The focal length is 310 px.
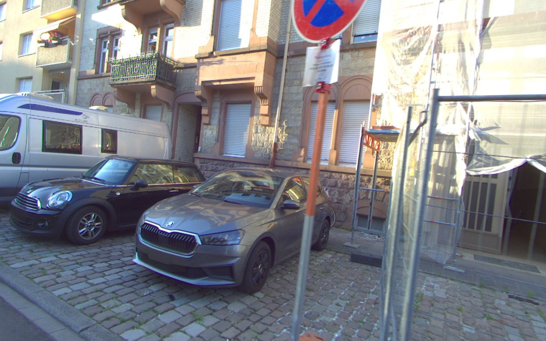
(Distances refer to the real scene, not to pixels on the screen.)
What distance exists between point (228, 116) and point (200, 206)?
298 inches

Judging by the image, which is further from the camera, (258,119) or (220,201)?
(258,119)

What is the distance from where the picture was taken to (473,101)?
5.46 feet

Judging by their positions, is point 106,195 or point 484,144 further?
point 484,144

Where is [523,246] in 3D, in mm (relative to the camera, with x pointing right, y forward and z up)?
(7534, 9362, -2191)

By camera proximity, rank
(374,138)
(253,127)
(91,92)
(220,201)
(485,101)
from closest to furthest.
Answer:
(485,101) < (220,201) < (374,138) < (253,127) < (91,92)

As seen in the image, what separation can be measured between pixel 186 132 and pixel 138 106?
8.61ft

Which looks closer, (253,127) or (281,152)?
(281,152)

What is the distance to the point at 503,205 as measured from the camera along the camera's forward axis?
7333 mm

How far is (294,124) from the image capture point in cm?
948

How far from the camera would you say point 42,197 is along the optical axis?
4.57 m

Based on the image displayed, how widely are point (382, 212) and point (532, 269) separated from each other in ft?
10.1

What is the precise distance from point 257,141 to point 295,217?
19.4ft

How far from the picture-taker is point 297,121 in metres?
9.44

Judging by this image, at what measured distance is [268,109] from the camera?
32.1 ft

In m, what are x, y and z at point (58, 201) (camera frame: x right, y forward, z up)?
(-3.30, 4.67, -0.46)

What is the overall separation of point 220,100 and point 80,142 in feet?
16.5

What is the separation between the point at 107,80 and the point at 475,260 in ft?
52.2

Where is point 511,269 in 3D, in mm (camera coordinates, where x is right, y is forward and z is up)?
(4615, 6016, -1844)

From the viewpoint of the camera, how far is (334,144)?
29.0ft

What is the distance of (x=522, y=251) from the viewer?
8374 millimetres

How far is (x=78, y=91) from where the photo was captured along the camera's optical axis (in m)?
16.0

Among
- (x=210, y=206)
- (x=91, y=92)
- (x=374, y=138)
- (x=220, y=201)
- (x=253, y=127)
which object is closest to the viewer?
(x=210, y=206)
